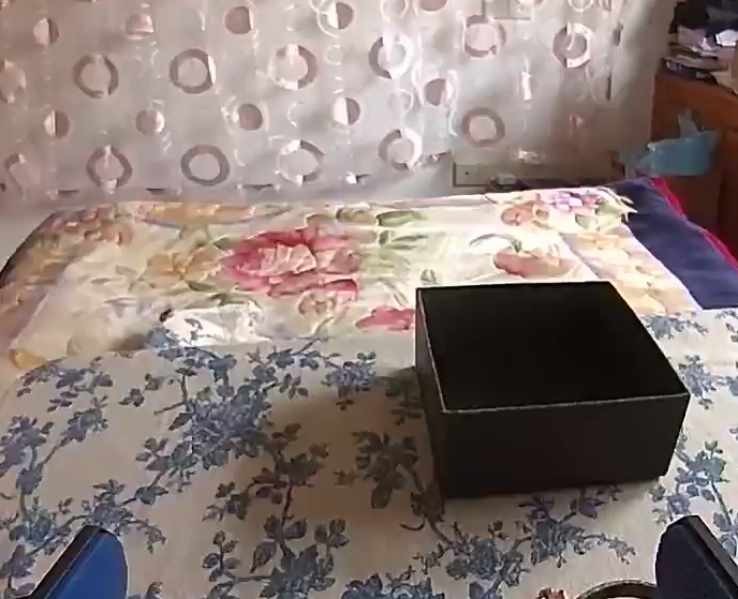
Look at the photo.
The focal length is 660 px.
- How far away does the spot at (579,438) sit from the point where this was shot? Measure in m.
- 0.306 meters
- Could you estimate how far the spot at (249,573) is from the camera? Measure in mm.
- 284 millimeters
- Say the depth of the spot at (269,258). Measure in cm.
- 128.7 centimeters
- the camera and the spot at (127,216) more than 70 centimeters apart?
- yep
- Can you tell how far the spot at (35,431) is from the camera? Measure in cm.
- 38.0 centimeters
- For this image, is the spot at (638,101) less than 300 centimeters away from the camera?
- yep
